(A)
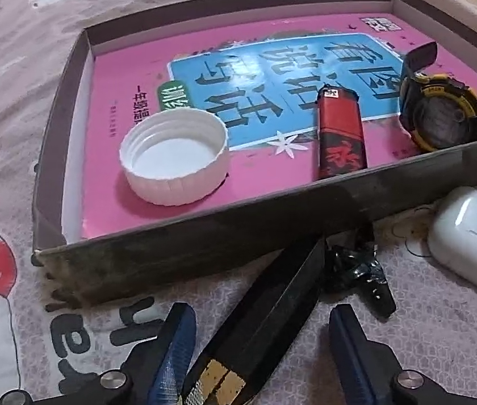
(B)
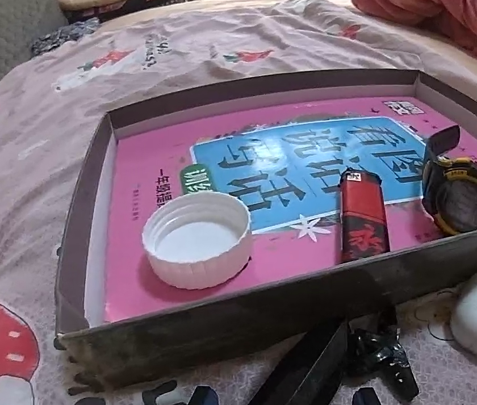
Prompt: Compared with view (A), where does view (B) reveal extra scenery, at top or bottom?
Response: top

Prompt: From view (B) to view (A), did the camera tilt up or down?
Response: down

